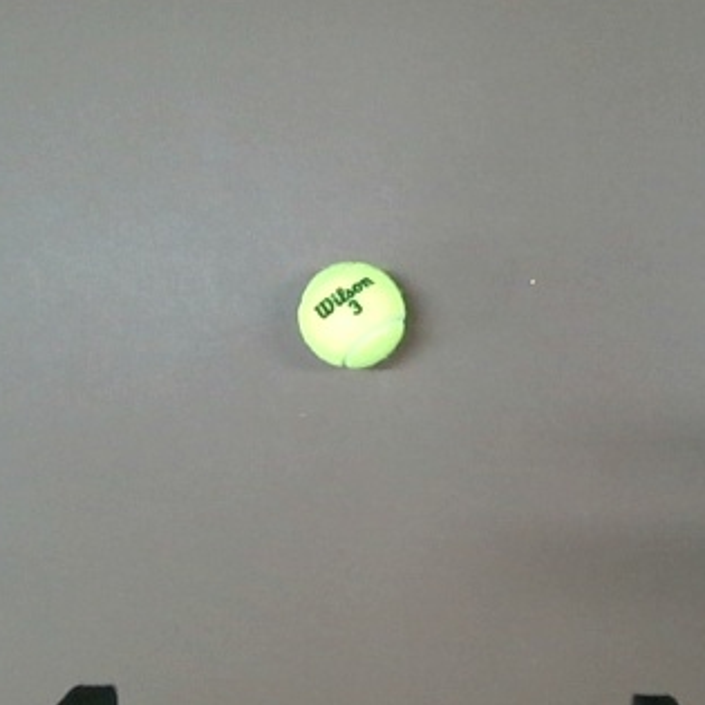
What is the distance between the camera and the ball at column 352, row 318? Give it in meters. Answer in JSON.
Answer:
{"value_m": 0.537}
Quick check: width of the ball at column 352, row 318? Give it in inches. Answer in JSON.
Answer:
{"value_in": 2.8}
